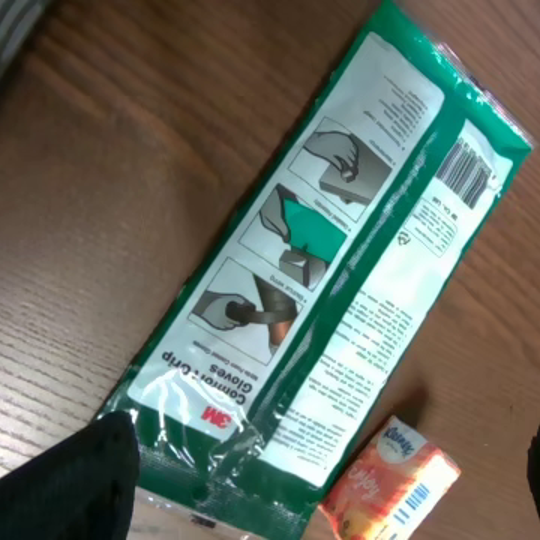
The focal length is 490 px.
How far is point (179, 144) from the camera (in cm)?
25.5
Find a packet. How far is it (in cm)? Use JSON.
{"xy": [258, 374], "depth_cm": 26.6}
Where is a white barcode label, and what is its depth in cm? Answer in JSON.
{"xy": [464, 173], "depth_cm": 30.7}
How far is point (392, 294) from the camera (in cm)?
29.6
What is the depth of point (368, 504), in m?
0.272
